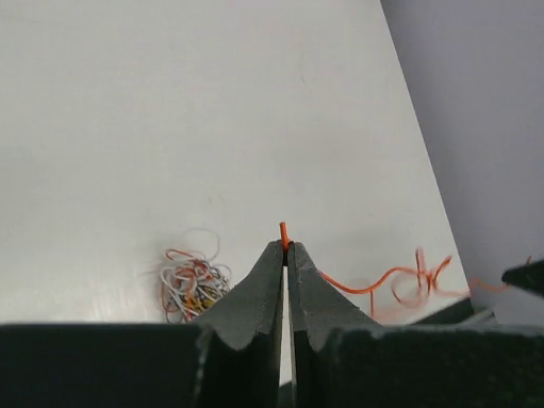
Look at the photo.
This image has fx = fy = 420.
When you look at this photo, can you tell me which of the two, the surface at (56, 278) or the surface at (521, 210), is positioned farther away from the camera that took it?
the surface at (521, 210)
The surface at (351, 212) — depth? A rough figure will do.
636 millimeters
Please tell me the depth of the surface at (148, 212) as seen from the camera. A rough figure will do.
457 millimeters
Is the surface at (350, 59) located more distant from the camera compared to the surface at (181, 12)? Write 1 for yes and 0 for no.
1
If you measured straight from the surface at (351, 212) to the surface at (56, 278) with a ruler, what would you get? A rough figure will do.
407 millimeters
